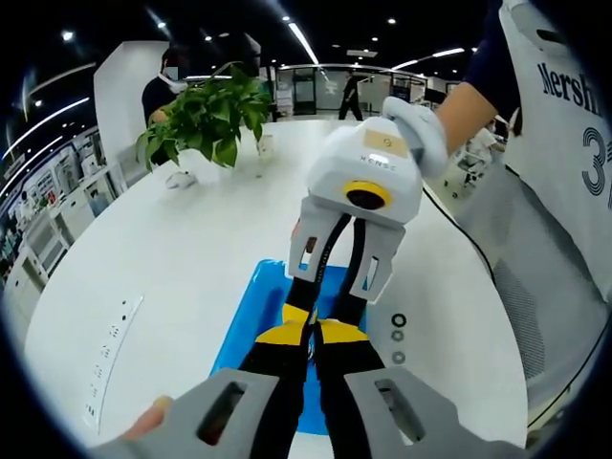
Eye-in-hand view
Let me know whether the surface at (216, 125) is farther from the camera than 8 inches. yes
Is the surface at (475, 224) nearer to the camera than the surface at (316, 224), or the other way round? surface at (316, 224)
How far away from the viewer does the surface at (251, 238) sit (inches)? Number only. 13.3
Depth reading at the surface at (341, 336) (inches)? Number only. 3.5
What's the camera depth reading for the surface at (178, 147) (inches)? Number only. 15.5
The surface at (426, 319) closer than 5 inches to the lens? no
